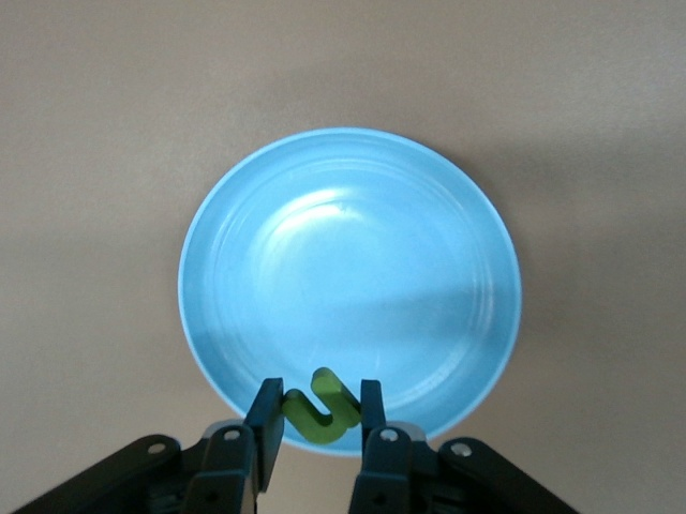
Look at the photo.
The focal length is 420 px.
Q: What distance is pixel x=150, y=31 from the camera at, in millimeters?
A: 242 mm.
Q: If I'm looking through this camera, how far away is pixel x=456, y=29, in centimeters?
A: 22.7 cm.
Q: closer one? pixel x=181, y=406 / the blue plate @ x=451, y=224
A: The blue plate @ x=451, y=224.
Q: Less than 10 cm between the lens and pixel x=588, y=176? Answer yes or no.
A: No.
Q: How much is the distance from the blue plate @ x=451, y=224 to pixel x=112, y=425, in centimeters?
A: 28.4 cm.
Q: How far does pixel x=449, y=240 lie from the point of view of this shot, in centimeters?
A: 24.6 cm.
